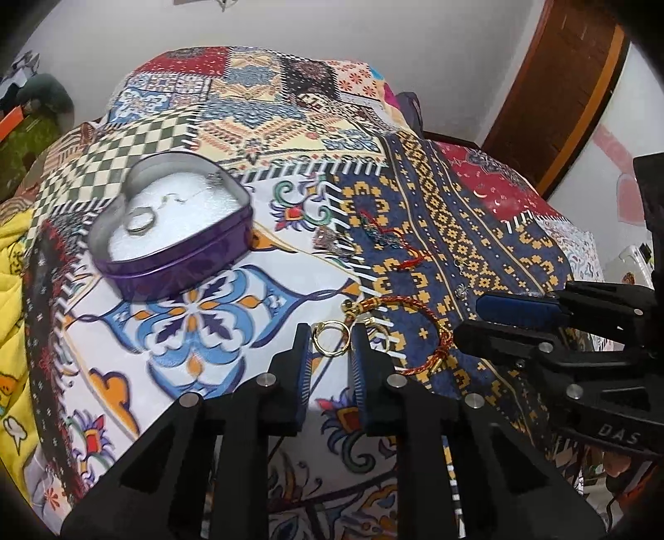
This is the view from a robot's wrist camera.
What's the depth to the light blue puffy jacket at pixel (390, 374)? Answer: light blue puffy jacket not found
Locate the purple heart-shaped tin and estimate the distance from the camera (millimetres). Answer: (174, 224), 123 millimeters
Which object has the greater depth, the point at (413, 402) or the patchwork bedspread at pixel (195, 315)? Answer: the patchwork bedspread at pixel (195, 315)
